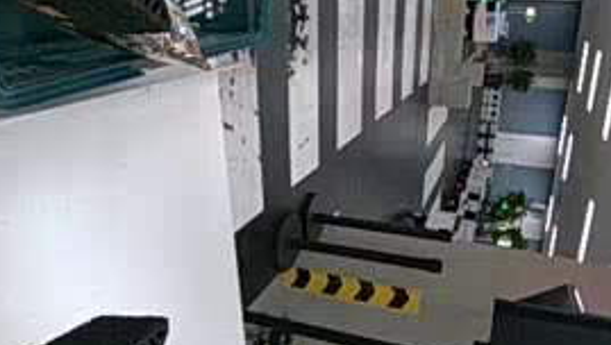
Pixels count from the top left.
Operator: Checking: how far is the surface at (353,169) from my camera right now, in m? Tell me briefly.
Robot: About 3.88 m from the camera.
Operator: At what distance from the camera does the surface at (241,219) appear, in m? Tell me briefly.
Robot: Roughly 2.36 m from the viewpoint.
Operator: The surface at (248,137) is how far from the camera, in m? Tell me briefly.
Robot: Roughly 2.32 m.
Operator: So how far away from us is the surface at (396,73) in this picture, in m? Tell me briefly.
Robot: The surface at (396,73) sits about 4.77 m away.
